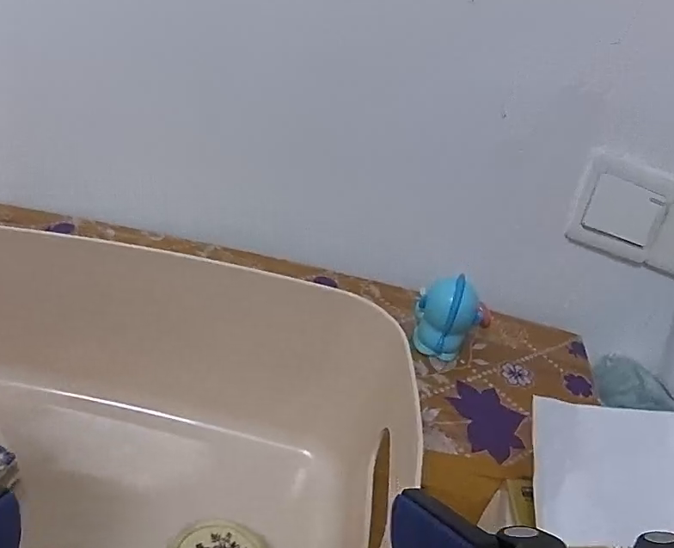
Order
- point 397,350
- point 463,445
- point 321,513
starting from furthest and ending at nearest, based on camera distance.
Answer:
point 463,445, point 321,513, point 397,350

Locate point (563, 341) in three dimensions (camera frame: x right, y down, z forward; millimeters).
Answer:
(219, 59, 587)

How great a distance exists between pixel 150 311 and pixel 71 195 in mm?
286

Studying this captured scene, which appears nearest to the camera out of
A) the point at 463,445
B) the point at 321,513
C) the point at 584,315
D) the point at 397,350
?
the point at 397,350

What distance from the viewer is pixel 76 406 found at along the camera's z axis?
38.3cm

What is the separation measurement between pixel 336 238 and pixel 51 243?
29.6cm

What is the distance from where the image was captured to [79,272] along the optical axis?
13.85 inches

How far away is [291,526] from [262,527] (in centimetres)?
1.7

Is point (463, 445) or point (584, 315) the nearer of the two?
point (463, 445)

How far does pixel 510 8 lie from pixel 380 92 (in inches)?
5.18

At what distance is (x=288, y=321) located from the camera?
36.0cm

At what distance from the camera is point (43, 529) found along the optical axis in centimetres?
30.5

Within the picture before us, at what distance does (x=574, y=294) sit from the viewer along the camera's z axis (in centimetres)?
59.6

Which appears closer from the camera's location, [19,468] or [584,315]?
[19,468]

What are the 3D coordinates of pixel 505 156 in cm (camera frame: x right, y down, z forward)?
(14.7, -10.2, 53.7)

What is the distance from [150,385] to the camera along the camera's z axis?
0.387 metres

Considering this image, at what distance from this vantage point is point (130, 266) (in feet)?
1.148

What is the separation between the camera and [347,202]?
0.571m

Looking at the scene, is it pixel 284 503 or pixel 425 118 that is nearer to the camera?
pixel 284 503

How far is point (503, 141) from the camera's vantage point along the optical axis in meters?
0.530

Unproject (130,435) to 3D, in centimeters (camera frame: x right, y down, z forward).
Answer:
(-12.7, 10.0, 37.4)

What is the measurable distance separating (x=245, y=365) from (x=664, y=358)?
477 mm

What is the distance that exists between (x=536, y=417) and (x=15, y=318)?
31.4 cm
